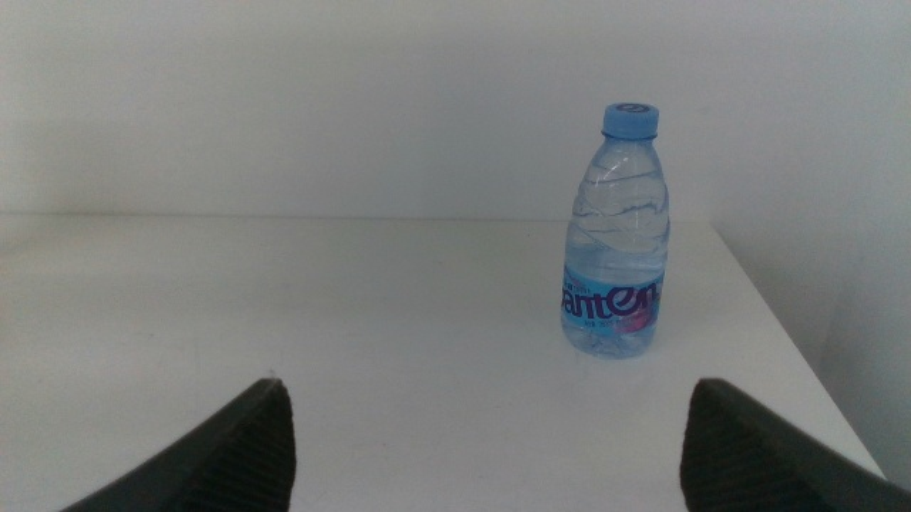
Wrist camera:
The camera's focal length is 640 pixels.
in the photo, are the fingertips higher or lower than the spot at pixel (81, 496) higher
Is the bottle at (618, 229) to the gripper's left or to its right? right
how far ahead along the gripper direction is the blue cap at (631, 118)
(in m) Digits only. 0.283
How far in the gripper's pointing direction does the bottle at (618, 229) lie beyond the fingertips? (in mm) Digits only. 285
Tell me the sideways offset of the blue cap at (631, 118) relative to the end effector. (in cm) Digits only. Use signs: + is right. +9.5
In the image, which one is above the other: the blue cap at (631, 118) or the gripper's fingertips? the blue cap at (631, 118)
